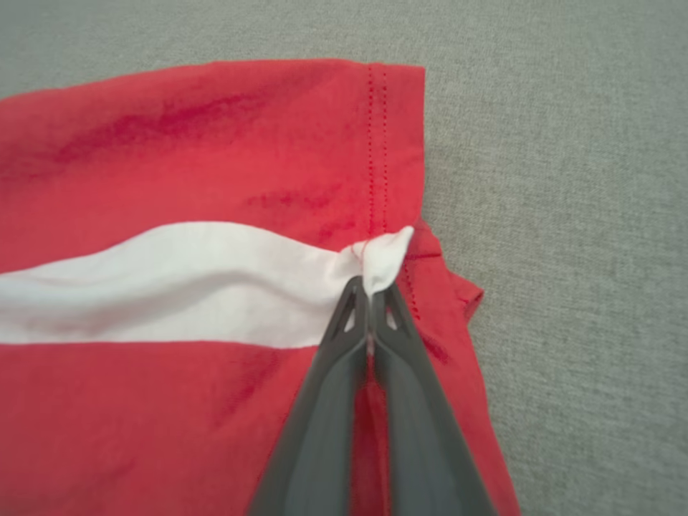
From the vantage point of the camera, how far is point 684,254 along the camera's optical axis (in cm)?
11.2

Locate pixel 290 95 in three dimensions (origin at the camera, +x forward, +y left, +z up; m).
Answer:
(0.133, 0.020, 0.061)

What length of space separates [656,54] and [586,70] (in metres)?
0.042

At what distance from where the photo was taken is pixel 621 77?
15.5 cm

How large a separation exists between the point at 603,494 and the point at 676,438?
2.6 centimetres

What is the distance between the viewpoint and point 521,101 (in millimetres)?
154

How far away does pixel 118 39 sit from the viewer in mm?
233

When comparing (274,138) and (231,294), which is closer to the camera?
(231,294)

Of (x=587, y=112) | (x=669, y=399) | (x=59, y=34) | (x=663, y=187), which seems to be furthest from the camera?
(x=59, y=34)

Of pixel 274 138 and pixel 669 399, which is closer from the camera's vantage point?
pixel 669 399

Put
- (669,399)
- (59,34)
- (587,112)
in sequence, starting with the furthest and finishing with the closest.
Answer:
(59,34) → (587,112) → (669,399)

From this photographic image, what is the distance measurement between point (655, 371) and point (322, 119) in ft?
0.441

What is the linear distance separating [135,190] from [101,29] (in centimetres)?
19.1

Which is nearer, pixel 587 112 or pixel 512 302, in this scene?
pixel 512 302

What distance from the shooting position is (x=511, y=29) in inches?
7.22

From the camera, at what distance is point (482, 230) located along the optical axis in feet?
0.409

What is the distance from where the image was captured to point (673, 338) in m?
0.100

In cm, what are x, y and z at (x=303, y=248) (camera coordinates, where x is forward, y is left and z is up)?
(12.4, 1.4, 0.3)

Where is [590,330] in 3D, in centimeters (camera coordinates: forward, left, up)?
(10.4, -7.6, -2.2)

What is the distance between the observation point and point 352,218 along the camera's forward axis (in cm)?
12.3

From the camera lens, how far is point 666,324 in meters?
0.102

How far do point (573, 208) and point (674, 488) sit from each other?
8.8 cm

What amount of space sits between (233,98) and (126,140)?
0.048 m
